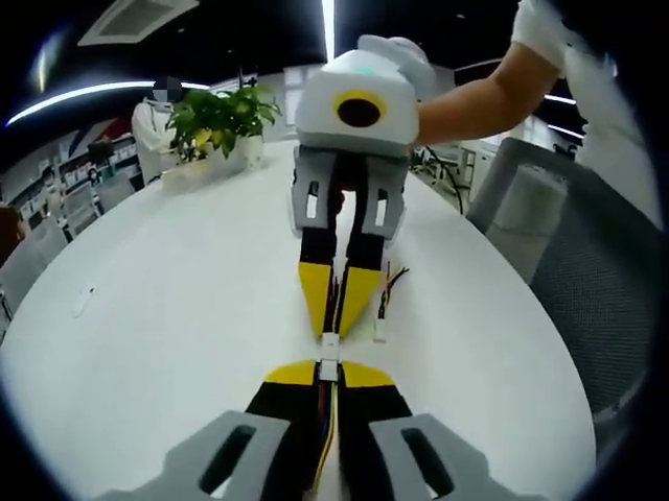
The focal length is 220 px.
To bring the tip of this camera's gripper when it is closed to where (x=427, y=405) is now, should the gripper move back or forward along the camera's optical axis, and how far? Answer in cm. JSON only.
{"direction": "back", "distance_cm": 2.1}

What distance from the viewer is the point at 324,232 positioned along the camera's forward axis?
5.49 inches

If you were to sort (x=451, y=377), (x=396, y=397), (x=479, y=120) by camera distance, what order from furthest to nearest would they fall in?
(x=479, y=120) > (x=451, y=377) > (x=396, y=397)

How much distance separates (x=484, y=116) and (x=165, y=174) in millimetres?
796

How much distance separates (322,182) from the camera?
0.144 metres

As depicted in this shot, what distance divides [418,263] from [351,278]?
118 mm

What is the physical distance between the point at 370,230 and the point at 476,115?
227 mm

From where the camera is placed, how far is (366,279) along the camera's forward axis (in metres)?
0.136

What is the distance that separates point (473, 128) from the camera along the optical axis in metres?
0.202

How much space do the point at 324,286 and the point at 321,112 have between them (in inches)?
4.10

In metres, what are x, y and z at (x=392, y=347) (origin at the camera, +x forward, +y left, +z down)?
(0.143, -0.043, 0.063)

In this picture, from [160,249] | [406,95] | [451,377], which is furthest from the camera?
[160,249]

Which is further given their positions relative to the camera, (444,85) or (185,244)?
(444,85)

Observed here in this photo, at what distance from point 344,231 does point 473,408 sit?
241 millimetres

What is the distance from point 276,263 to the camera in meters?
0.228

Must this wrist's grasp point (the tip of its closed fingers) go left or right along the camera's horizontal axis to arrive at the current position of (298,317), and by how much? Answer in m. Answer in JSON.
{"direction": "left", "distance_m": 0.023}

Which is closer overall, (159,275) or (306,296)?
(306,296)

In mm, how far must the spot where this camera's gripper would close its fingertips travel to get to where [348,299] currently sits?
31

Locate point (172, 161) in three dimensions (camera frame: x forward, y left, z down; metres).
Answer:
(0.559, 0.544, -0.334)

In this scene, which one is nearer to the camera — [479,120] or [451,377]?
[451,377]

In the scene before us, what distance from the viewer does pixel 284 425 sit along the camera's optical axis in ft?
0.166

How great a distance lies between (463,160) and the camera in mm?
2665

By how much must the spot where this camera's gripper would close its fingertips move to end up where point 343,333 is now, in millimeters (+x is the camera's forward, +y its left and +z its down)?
(13, -10, -2)

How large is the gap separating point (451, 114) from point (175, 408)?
38.3 cm

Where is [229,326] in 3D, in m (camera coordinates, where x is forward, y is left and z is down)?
(0.160, 0.082, 0.055)

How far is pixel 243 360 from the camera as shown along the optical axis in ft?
0.441

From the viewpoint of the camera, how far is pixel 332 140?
0.425ft
